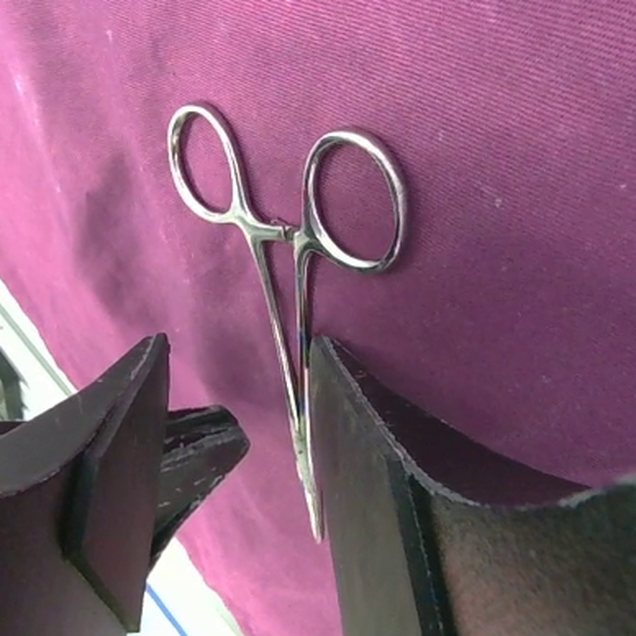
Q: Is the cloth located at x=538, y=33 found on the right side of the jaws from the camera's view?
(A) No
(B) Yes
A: (B)
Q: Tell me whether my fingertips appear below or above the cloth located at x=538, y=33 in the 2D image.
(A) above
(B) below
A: (B)
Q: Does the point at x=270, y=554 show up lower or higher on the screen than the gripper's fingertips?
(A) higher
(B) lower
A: (B)
